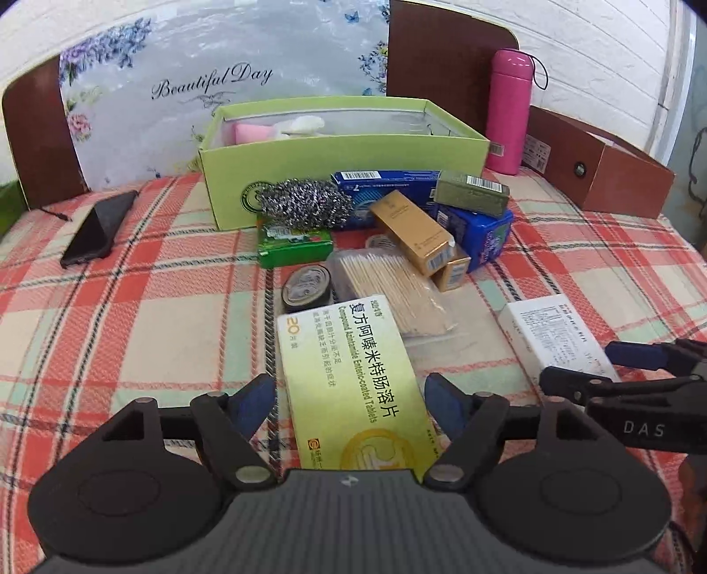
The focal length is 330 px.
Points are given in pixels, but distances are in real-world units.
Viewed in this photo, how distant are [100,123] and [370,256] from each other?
45.0 centimetres

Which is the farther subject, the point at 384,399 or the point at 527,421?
the point at 384,399

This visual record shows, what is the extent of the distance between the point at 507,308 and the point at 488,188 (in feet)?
0.319

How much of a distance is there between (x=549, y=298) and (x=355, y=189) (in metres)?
0.188

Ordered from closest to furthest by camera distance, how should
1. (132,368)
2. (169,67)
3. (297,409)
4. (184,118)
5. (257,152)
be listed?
1. (297,409)
2. (132,368)
3. (257,152)
4. (169,67)
5. (184,118)

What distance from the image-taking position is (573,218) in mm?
362

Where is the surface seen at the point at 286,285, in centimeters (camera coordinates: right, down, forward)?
(-4.4, -0.9, 22.7)

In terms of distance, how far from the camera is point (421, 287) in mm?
234

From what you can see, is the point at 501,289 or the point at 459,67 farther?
the point at 459,67

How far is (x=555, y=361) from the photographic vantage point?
0.189 meters

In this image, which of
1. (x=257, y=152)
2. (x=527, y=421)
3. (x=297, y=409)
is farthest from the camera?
(x=257, y=152)

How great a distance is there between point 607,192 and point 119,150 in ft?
2.415

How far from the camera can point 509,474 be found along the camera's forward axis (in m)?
0.054

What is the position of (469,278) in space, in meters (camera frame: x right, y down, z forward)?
(0.105, -0.017, 0.274)

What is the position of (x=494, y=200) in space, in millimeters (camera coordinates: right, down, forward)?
(117, -79, 238)

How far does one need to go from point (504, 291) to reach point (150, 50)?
1.689ft

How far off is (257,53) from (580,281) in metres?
0.470

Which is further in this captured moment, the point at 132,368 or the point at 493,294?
the point at 493,294

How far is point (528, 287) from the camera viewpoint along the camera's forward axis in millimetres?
268

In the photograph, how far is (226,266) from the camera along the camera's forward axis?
0.265m

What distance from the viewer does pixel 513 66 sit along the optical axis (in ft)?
1.081

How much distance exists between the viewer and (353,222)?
30.0 cm

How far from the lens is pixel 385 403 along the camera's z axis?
141 millimetres
